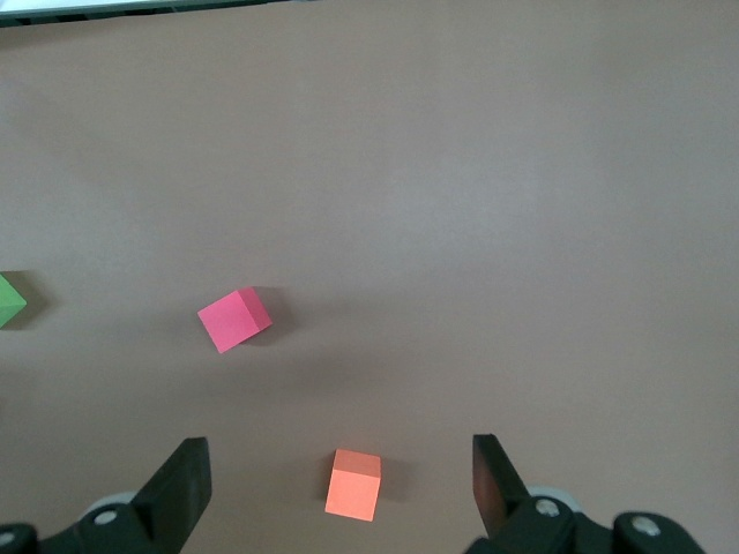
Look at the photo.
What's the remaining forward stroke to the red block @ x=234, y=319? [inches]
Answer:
15.0 in
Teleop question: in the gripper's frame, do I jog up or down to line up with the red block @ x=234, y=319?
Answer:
Down
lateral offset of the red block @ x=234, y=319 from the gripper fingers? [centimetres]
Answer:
Left 15.3 cm
